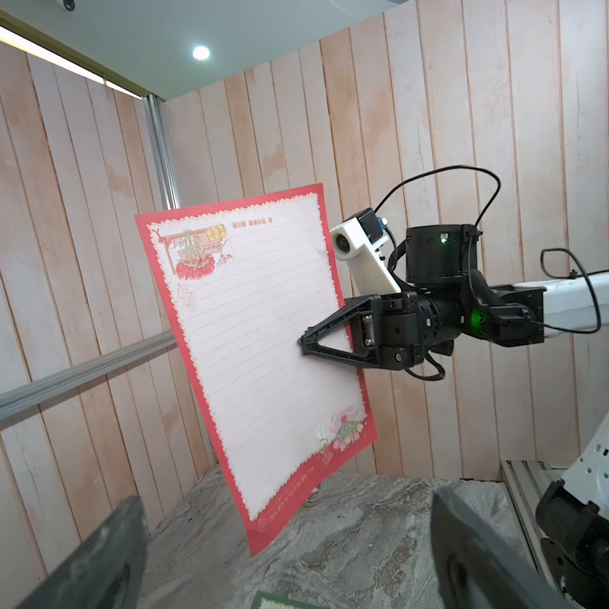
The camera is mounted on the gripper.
Input: How far to the side of the end effector does the stationery paper near <242, 259> lie?
Output: Around 1.4 inches left.
Input: Along the direction of approach, how far does the stationery paper near <242, 259> lie ahead of the tips?
Output: The stationery paper near <242, 259> is 7.2 inches ahead.
Input: How much should the hand move up or down, in its own frame, to line up with the stationery paper near <242, 259>?
Output: Go 0.2 inches up.
